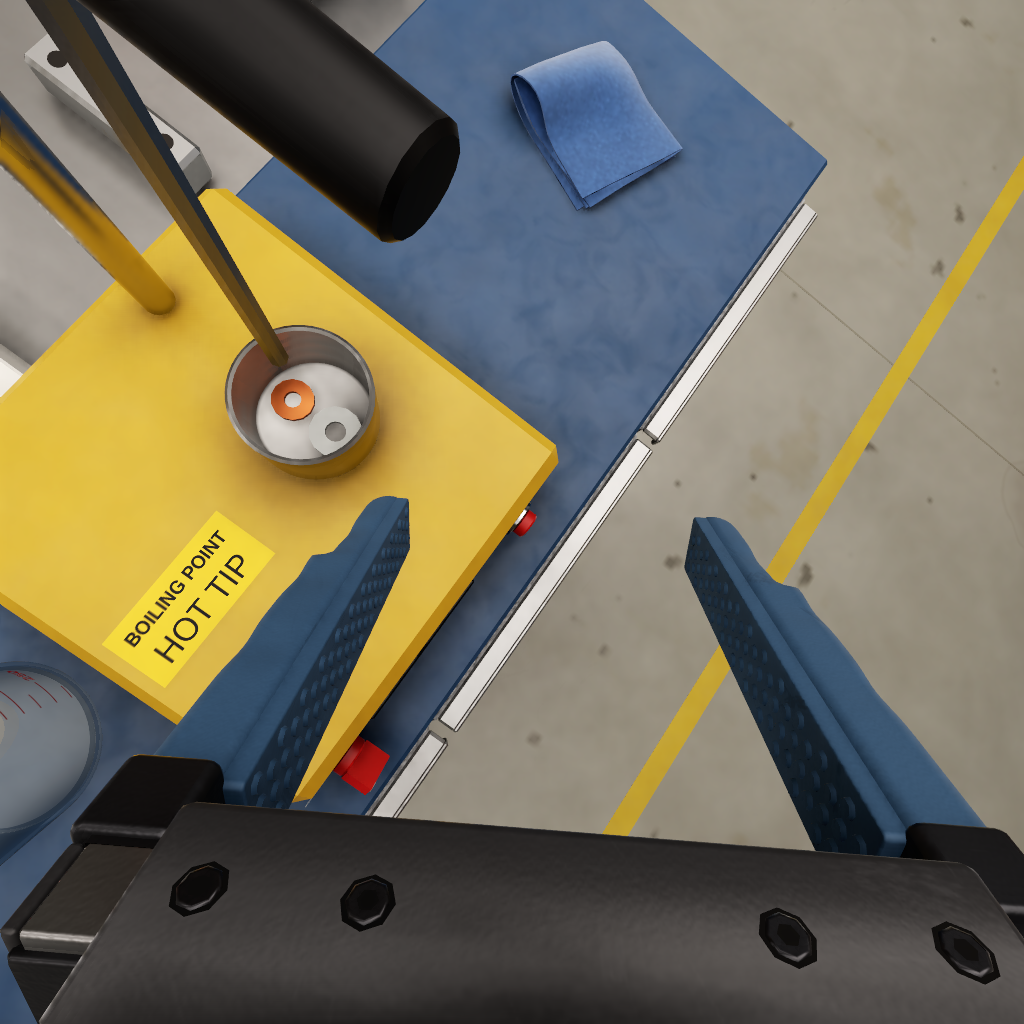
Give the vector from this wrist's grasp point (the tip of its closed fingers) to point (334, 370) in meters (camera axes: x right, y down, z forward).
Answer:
(-0.115, -0.089, 0.170)

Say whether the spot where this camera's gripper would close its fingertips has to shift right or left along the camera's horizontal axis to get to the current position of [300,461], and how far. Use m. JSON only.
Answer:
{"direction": "left", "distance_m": 0.115}

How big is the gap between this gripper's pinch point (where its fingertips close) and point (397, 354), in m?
0.22

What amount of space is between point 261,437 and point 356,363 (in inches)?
2.90

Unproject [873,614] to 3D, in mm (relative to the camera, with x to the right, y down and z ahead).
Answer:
(1019, 289, 1619)

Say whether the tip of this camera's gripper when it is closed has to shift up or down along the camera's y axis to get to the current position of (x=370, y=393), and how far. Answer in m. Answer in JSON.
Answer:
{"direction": "up", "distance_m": 0.067}

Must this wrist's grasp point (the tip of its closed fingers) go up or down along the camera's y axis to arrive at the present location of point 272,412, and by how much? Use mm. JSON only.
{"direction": "up", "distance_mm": 63}

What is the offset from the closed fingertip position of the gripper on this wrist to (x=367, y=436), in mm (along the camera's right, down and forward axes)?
(-87, -46, 136)

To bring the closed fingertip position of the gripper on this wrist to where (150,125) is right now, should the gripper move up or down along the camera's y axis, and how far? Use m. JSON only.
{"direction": "up", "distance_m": 0.082}

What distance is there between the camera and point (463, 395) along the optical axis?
1.159ft

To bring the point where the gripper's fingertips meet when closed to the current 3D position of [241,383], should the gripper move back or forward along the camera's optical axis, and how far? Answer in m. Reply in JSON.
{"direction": "forward", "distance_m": 0.128}

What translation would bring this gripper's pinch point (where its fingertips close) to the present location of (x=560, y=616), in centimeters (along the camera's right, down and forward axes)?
(11.3, 26.0, 129.6)

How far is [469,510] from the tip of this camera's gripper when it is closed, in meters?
0.18

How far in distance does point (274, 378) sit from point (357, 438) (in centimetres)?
8.2

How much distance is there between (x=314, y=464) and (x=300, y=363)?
8.2 centimetres

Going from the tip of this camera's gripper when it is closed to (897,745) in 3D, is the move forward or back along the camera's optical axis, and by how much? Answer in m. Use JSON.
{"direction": "back", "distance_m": 0.083}

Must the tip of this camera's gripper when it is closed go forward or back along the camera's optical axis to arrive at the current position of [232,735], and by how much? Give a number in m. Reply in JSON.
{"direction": "back", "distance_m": 0.088}

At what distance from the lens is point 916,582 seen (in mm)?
1653

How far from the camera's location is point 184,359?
0.33 metres

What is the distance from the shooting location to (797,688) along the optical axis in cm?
9.7
